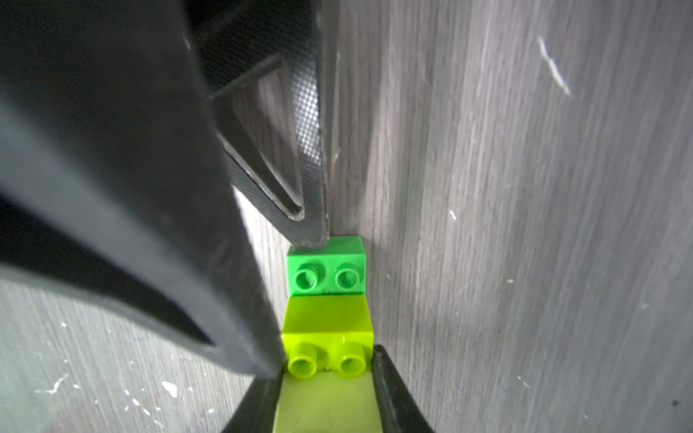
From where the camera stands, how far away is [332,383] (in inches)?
3.15

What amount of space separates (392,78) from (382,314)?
0.099 m

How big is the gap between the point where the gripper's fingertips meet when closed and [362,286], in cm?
2.7

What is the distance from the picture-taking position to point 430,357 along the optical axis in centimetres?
12.7

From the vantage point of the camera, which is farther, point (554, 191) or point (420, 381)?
point (420, 381)

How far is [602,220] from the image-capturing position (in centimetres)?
10.3

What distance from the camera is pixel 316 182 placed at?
88 mm

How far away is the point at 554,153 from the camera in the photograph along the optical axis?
98 mm

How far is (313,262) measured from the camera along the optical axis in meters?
0.096

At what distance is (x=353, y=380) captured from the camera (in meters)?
0.081

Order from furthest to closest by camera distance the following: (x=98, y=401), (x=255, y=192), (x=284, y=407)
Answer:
(x=98, y=401)
(x=255, y=192)
(x=284, y=407)

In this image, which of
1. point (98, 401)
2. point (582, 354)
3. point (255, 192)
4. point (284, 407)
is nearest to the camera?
point (284, 407)

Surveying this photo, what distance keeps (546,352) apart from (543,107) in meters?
0.110

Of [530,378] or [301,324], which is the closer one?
[301,324]

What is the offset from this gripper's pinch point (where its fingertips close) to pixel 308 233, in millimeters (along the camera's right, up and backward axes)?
(-12, 45, -2)

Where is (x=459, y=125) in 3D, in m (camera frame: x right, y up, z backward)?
(0.049, 0.035, -0.097)

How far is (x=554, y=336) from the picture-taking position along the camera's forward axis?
11.9 centimetres

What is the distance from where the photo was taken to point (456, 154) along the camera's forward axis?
100 millimetres

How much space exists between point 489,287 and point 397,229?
5.2cm

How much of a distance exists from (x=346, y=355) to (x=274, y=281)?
55mm

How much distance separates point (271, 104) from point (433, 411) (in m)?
0.170

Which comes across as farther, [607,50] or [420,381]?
[420,381]

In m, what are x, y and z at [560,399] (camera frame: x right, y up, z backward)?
(0.119, -0.090, -0.129)

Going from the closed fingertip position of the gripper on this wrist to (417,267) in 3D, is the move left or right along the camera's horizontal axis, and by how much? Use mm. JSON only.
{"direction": "right", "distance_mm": 37}

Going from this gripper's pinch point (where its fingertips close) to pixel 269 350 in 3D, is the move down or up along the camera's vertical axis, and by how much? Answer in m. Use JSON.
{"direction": "up", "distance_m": 0.023}

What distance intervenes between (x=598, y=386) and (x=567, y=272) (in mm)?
68

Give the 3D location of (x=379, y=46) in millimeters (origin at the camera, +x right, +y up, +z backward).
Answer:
(16, 60, -91)
